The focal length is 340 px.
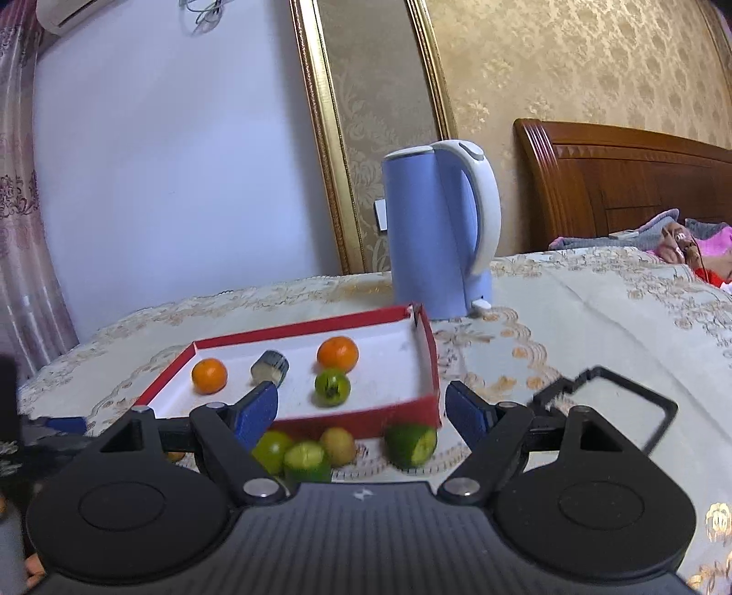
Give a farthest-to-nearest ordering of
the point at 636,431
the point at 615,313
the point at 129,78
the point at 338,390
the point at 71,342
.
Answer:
the point at 71,342, the point at 129,78, the point at 615,313, the point at 338,390, the point at 636,431

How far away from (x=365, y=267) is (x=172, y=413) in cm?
76.1

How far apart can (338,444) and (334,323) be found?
0.709 feet

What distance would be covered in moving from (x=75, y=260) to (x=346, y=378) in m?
1.390

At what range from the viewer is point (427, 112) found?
890 mm

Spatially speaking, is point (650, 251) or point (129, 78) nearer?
point (650, 251)

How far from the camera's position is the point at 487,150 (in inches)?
38.20

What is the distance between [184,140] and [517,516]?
4.102 feet

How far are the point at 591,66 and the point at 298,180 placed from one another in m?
1.236

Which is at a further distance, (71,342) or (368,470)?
(71,342)

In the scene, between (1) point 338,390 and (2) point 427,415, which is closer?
(2) point 427,415

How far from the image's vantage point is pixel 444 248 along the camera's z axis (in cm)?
42.6

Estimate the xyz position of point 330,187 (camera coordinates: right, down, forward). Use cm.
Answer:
(-9.0, -33.6, 93.4)

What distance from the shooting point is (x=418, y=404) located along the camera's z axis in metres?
0.246

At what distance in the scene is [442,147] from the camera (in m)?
0.378

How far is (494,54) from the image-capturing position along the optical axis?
866mm

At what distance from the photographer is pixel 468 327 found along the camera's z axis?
0.419 m

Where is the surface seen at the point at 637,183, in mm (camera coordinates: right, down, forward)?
(1022, -452, 905)

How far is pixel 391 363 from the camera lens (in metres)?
0.366

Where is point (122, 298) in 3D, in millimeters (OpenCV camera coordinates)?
(-929, -28, 1093)

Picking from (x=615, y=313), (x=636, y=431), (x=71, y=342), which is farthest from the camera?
(x=71, y=342)

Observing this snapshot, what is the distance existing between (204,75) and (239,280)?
2.448 ft

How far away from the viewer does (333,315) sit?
1.793ft
